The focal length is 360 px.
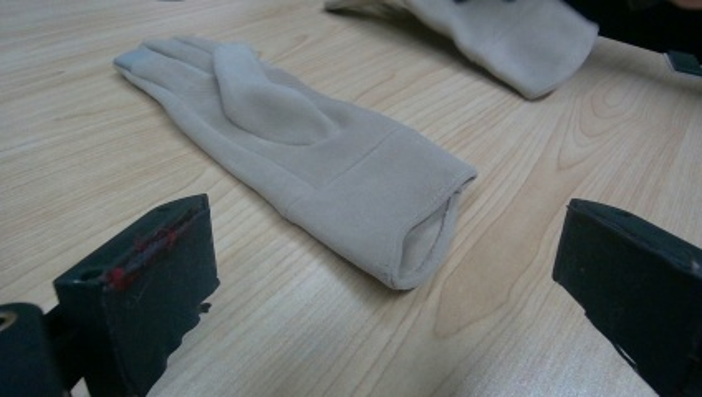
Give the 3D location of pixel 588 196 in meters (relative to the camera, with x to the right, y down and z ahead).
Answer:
(0.122, -0.001, 0.183)

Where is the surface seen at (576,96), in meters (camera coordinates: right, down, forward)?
(0.162, -0.074, 0.257)

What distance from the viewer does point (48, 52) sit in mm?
259

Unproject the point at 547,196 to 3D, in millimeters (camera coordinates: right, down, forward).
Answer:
(99, -1, 181)

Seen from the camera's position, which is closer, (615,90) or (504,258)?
(504,258)

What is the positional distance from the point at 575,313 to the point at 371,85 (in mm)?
184

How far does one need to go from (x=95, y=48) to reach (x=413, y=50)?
0.25 meters

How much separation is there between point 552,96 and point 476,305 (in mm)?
190

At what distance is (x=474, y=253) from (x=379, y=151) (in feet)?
0.22

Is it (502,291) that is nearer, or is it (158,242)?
(158,242)

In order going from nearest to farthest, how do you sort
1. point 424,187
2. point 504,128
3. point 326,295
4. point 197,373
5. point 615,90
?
point 197,373 < point 326,295 < point 424,187 < point 504,128 < point 615,90

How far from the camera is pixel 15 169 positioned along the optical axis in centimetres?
17.2

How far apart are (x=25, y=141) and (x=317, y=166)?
0.509ft

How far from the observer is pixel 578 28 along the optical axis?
269 millimetres

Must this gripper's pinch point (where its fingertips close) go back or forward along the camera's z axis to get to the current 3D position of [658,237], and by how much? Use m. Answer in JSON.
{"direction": "back", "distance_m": 0.048}

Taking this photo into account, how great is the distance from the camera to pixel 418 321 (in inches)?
5.11

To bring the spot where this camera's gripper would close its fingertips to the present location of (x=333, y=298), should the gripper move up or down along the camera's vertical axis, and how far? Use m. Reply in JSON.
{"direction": "down", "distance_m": 0.030}

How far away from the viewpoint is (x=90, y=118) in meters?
0.20

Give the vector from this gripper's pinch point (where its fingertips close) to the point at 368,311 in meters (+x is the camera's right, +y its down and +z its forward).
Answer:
(-0.003, 0.034, 0.018)

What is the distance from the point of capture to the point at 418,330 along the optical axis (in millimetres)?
127

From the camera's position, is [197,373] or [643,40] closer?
[197,373]

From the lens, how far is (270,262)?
14.4 cm

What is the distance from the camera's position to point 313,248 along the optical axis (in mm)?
150

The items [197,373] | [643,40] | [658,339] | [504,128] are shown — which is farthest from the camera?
[643,40]

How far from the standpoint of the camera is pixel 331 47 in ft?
0.96

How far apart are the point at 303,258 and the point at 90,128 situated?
5.93 inches

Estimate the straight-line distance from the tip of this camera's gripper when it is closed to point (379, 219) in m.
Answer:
0.04
